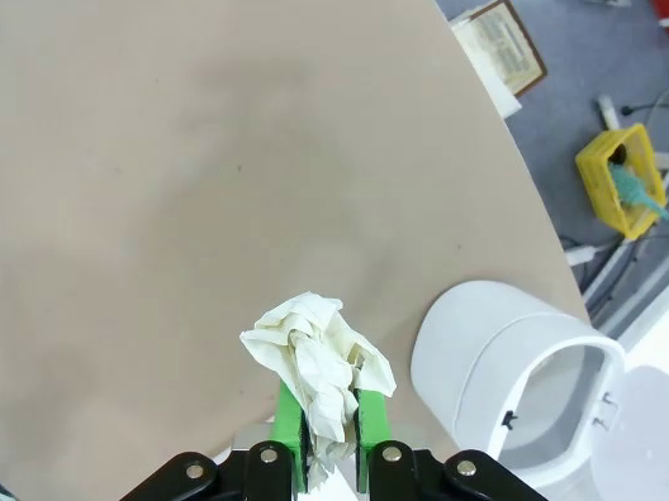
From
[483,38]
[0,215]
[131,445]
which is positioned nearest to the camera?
[0,215]

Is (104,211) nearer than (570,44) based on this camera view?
Yes

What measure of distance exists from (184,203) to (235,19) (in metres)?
0.140

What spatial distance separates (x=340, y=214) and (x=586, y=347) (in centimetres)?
23.8

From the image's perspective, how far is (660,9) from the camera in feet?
4.650

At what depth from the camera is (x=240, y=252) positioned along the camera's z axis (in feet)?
1.130

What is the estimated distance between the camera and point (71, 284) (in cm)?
31.5

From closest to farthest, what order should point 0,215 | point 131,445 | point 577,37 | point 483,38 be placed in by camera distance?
1. point 0,215
2. point 131,445
3. point 483,38
4. point 577,37

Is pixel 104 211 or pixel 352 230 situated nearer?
pixel 104 211

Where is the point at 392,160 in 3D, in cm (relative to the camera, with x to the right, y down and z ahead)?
(4.5, -7.2, 35.8)

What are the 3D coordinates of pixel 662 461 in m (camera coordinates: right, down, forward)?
(0.223, 0.141, 0.232)

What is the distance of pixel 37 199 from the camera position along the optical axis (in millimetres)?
293

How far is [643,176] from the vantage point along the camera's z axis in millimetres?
1426

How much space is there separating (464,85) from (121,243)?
301 millimetres

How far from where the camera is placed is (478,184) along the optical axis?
38.3 centimetres

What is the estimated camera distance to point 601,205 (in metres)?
1.449

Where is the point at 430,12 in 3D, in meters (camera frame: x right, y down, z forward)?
(0.077, -0.195, 0.335)

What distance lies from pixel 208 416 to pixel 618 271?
178.5cm

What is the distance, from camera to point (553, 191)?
4.815 ft

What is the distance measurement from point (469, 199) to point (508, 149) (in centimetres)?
6.0

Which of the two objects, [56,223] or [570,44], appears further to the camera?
[570,44]

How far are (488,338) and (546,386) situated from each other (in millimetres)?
133

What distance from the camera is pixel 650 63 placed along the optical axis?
1493 millimetres
